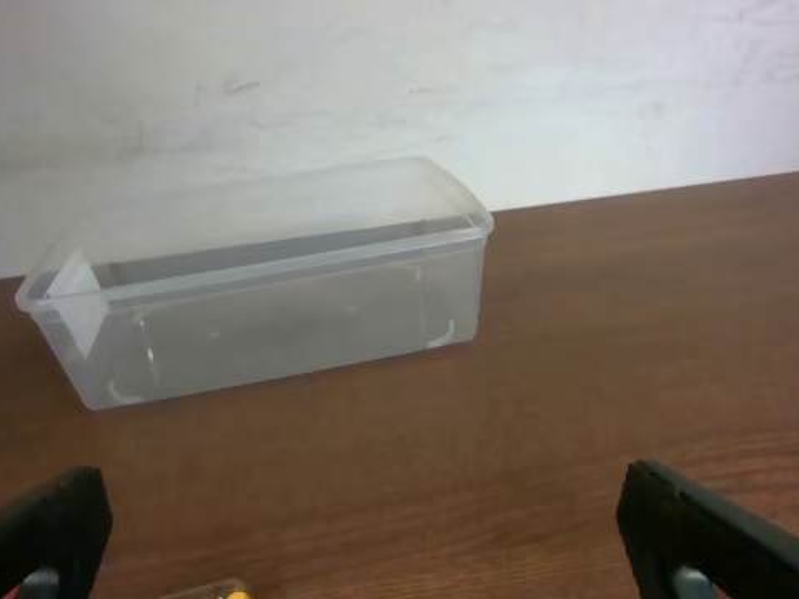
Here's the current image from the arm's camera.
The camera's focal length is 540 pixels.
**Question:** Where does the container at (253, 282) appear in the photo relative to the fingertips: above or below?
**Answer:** above

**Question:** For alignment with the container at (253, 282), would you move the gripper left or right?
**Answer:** left

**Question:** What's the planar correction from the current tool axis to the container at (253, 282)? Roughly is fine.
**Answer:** 7 cm left, then 7 cm down

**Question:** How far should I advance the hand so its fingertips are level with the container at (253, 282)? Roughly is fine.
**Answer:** 24 cm

